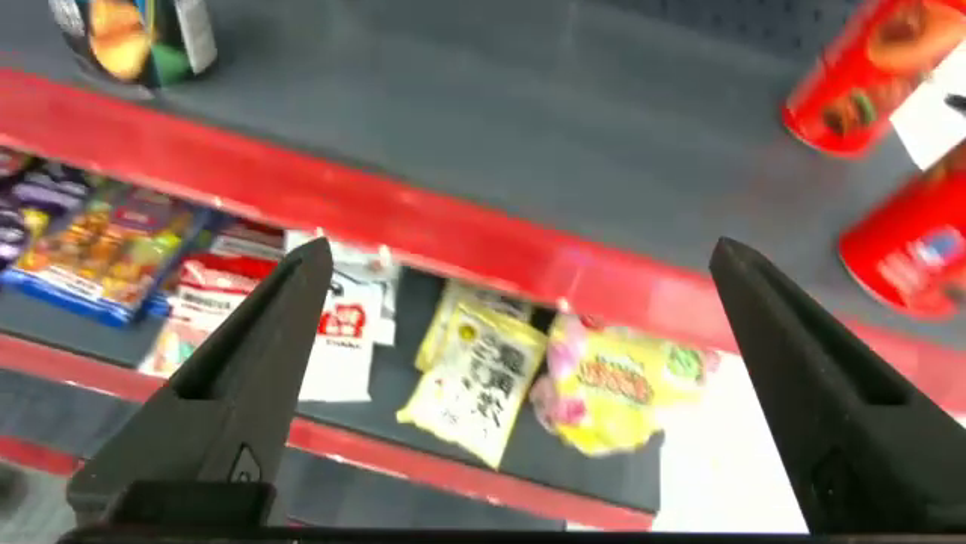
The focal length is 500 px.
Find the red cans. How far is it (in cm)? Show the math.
Position in the image: (885, 76)
Opposite edges: (843, 36), (909, 93)
Size in pixels = sqrt((909 - 843)**2 + (93 - 36)**2) = 87 px
Actual size ~ 5.9 cm
Distance = focal length * actual size / size in pixels = 500 * 5.9 / 87 = 33.9 cm
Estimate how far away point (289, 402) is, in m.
0.100
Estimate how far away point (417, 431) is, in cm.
63.3
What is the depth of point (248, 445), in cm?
8.2
